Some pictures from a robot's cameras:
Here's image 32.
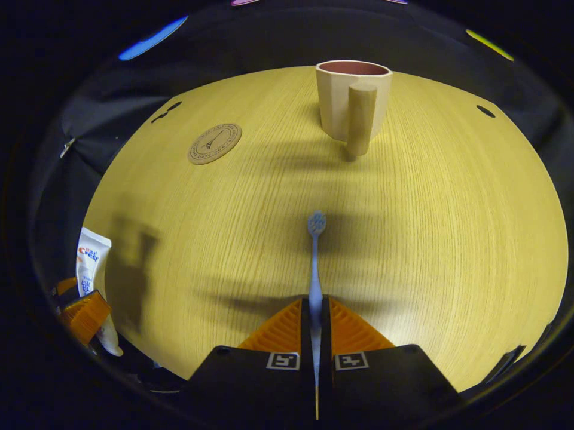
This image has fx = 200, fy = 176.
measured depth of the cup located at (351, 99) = 11 centimetres
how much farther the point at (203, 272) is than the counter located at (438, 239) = 4 centimetres
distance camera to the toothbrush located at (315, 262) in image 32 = 15 centimetres
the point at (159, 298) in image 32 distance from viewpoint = 17 centimetres
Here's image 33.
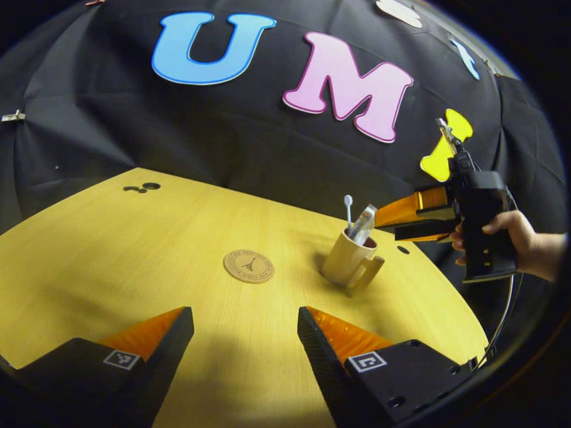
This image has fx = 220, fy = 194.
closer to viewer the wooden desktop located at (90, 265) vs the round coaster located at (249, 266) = the wooden desktop
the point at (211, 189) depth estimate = 62 centimetres
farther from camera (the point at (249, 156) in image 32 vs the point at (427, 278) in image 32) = the point at (249, 156) in image 32
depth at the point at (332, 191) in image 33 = 65 centimetres
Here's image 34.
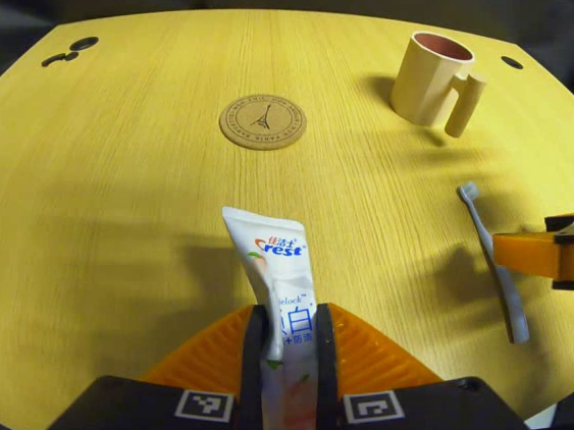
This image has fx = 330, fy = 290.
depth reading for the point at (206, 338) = 11 centimetres
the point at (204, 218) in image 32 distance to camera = 20 centimetres
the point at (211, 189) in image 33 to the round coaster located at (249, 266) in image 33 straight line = 37 centimetres
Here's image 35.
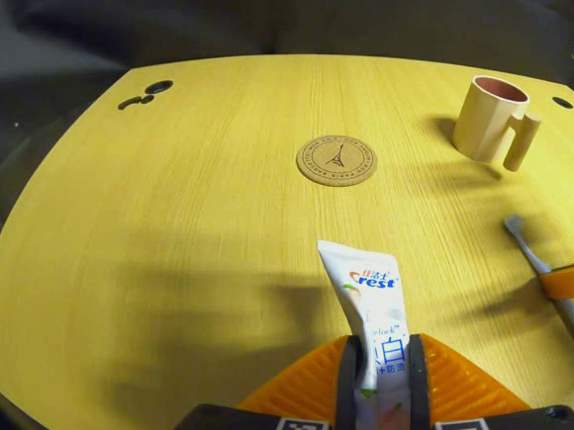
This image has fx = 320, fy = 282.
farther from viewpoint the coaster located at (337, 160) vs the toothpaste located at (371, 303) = the coaster
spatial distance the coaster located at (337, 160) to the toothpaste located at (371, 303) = 24 centimetres
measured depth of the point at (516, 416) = 5 centimetres
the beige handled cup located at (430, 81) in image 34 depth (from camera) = 29 centimetres
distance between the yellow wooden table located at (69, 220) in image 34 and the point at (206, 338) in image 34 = 20 centimetres
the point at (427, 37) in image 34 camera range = 29 centimetres
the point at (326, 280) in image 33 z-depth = 37 centimetres
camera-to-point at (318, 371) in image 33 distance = 9 centimetres
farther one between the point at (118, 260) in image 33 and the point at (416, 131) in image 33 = the point at (416, 131) in image 33
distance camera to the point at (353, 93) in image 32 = 11 centimetres
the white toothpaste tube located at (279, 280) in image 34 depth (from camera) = 14 centimetres
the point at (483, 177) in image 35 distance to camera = 31 centimetres
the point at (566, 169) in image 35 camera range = 32 centimetres
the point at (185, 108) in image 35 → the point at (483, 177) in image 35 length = 43 centimetres
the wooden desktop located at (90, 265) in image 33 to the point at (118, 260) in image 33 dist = 5 centimetres
